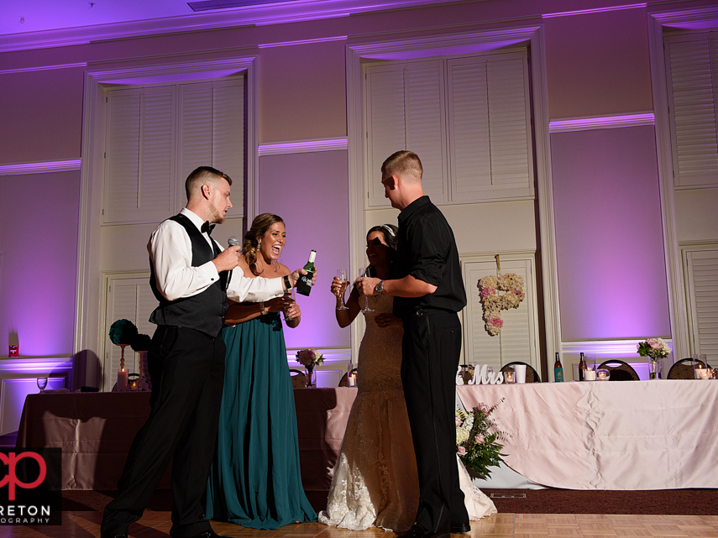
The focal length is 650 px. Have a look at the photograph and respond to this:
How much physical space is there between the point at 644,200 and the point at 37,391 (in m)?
6.97

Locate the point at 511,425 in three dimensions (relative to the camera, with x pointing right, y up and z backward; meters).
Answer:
(1.02, -1.05, -4.35)

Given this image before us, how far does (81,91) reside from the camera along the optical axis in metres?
7.99

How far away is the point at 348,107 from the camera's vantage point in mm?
7373

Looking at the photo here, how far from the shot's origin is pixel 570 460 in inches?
168

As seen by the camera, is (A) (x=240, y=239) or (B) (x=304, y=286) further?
(A) (x=240, y=239)

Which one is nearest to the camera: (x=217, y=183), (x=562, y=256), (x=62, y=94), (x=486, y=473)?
(x=217, y=183)

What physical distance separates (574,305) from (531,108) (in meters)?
2.22

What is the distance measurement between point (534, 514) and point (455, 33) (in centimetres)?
548

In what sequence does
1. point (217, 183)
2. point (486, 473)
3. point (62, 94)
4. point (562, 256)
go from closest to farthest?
point (217, 183)
point (486, 473)
point (562, 256)
point (62, 94)

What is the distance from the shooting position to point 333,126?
7.41 m

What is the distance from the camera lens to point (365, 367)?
333 cm

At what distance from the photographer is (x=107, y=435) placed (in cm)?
474

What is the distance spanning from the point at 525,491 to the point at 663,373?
56.4 inches

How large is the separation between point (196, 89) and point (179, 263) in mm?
5908

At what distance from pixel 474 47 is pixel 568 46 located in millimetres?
1004

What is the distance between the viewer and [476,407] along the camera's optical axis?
4.32 m

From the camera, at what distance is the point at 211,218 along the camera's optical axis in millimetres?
2955

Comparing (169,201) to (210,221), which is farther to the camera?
(169,201)

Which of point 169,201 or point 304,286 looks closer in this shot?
point 304,286

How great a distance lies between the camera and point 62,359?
24.6 feet

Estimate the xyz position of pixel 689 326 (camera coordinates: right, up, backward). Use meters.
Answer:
(3.43, -0.59, -6.74)

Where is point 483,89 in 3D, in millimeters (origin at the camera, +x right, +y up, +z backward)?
(1403, 2029, -7348)
